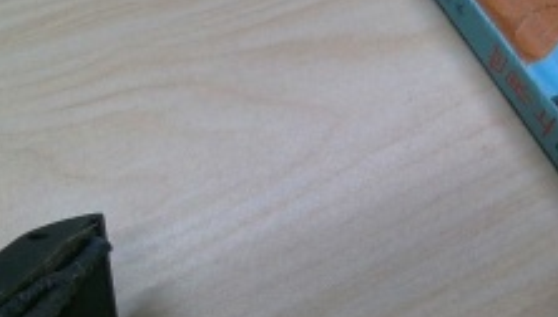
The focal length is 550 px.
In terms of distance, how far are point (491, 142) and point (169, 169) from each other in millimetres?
70

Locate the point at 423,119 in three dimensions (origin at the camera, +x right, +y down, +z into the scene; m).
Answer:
(0.033, -0.009, 0.121)

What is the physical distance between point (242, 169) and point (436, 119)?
44mm

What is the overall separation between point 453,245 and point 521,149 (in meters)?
0.028

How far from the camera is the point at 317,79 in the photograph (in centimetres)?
12.9

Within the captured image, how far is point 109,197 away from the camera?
0.118 meters

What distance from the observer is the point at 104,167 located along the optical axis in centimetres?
12.2

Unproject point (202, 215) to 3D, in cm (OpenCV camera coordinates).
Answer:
(-1.6, 1.2, 11.4)

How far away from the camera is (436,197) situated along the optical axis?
0.112m

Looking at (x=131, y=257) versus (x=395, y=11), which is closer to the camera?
(x=131, y=257)

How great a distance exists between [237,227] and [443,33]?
0.069 m

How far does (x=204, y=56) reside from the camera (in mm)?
135

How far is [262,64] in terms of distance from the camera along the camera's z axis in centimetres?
13.2

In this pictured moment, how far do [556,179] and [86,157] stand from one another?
0.333ft

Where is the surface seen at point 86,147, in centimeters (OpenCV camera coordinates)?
(-4.2, -0.2, 12.5)

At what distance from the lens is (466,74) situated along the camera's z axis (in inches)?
4.99

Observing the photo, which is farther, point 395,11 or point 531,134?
point 395,11

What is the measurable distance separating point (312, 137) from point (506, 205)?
44 millimetres

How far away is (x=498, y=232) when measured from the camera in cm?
10.7

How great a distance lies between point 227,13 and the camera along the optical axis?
0.141 m

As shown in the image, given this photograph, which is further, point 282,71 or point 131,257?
point 282,71
